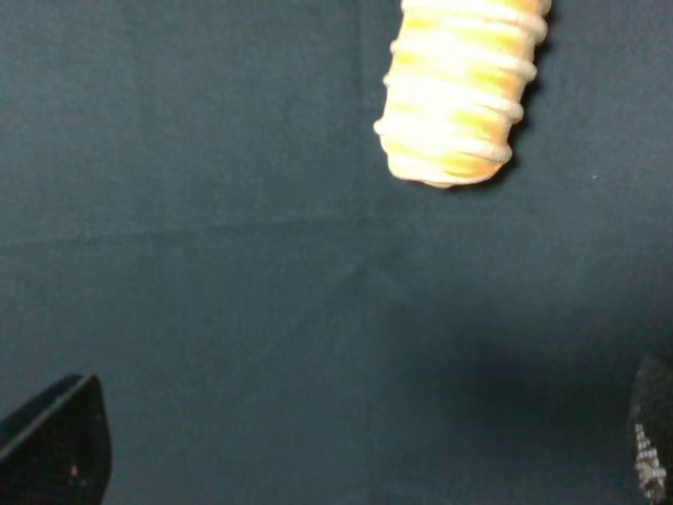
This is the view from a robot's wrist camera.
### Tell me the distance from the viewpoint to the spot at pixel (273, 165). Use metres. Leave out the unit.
0.313

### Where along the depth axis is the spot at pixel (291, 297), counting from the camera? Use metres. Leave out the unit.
0.320

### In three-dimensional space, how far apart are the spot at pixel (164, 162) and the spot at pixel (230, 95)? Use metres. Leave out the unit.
0.047

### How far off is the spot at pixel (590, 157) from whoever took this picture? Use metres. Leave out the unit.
0.303

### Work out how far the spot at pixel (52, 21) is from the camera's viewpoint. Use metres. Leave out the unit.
0.312

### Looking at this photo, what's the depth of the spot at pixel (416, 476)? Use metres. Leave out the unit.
0.329

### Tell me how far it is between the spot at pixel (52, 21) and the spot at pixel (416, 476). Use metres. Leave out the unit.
0.288

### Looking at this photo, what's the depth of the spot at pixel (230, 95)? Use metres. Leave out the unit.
0.310

